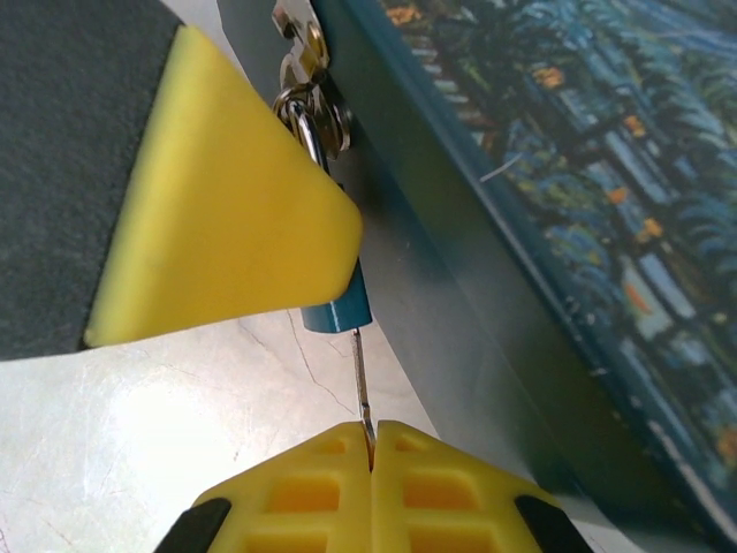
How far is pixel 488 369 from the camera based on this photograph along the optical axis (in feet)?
0.23

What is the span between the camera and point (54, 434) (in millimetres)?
160

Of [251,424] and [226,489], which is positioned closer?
[226,489]

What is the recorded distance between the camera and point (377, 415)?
0.14 metres

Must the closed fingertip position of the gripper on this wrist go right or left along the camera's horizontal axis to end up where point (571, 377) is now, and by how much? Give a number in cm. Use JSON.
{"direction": "right", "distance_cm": 2.1}

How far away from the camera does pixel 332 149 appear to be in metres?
0.09

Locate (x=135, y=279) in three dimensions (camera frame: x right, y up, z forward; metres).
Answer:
(-0.026, 0.000, 0.051)

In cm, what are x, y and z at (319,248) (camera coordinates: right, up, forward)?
(-0.7, 0.5, 7.5)

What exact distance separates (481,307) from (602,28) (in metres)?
0.04

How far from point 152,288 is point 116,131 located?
0.68 inches

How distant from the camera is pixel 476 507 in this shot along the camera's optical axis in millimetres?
64

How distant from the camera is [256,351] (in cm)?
15.6

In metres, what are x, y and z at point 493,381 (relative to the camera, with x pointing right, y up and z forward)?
(0.020, -0.016, 0.071)

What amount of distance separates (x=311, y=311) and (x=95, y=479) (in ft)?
0.41

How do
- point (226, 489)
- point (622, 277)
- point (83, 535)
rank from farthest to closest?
1. point (83, 535)
2. point (226, 489)
3. point (622, 277)

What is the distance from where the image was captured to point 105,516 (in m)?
0.15

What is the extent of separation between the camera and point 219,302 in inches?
2.40

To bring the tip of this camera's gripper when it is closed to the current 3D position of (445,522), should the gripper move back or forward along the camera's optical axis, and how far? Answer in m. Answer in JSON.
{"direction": "back", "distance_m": 0.034}

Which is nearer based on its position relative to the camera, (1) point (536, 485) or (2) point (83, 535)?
(1) point (536, 485)

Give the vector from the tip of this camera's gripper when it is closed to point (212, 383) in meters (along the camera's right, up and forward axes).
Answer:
(-0.053, -0.001, 0.063)

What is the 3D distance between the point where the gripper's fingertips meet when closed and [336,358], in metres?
0.06

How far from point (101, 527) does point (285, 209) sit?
0.15m

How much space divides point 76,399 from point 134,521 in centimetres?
4.8

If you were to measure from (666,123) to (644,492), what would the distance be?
0.04m

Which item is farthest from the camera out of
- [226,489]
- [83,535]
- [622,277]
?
[83,535]

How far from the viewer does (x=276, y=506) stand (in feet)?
0.22

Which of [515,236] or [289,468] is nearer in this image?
[515,236]
